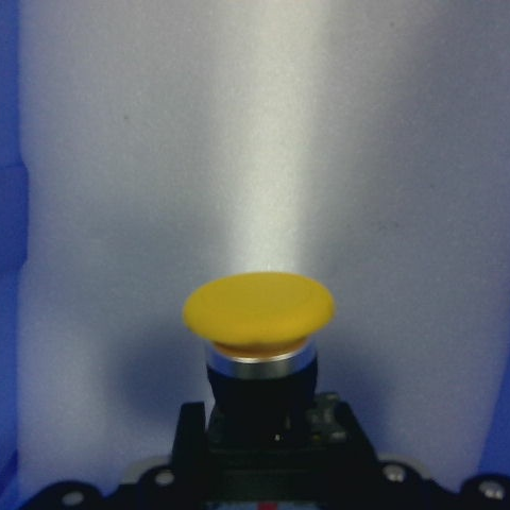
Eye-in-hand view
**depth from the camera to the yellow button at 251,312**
13.5 centimeters

